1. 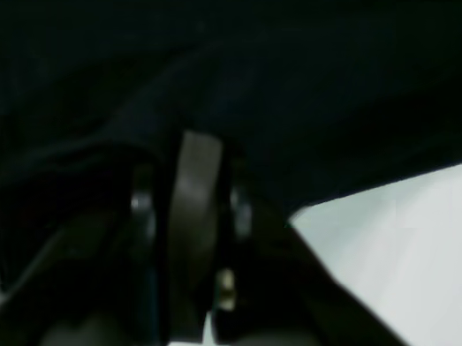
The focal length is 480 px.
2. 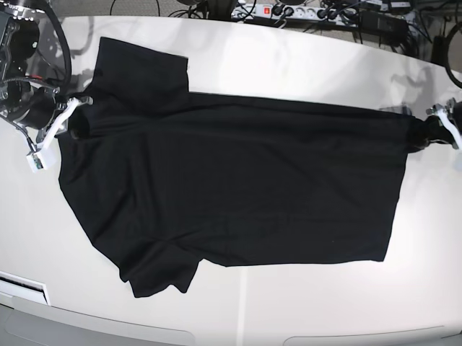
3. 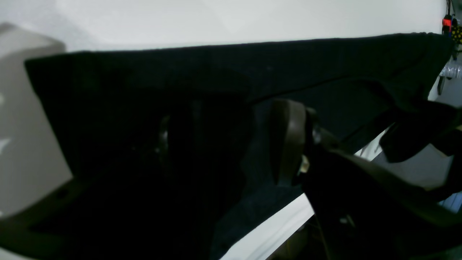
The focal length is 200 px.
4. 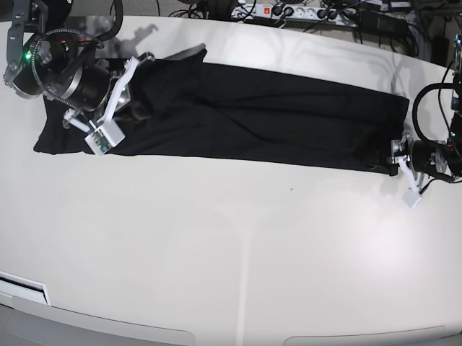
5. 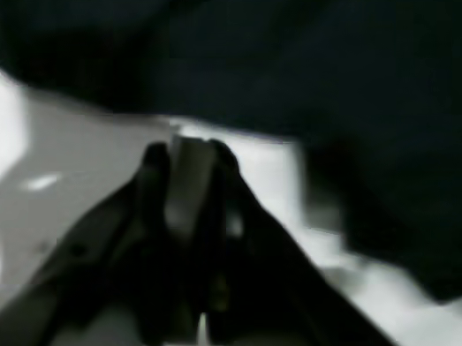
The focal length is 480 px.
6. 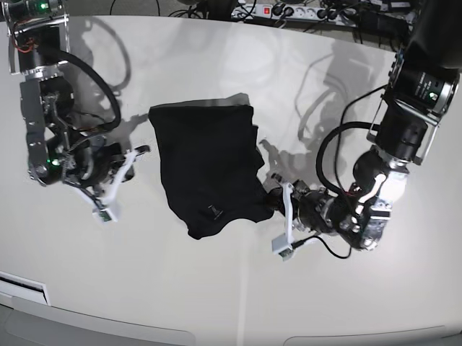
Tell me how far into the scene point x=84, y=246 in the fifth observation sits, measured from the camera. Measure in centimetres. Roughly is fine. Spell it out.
eight centimetres

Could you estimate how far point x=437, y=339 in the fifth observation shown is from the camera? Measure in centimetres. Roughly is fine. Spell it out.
twenty centimetres

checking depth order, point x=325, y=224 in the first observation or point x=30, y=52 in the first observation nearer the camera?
point x=30, y=52 in the first observation

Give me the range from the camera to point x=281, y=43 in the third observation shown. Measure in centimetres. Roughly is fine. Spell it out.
seventeen centimetres

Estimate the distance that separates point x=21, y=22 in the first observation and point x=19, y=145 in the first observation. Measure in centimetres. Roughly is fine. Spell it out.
four centimetres

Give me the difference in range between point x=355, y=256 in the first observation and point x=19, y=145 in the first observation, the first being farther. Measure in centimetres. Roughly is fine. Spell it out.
ten centimetres

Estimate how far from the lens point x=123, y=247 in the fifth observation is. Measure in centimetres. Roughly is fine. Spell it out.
nine centimetres

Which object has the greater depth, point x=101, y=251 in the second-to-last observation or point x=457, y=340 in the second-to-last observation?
point x=457, y=340 in the second-to-last observation

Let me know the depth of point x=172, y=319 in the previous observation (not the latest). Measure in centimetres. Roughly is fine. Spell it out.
ten centimetres

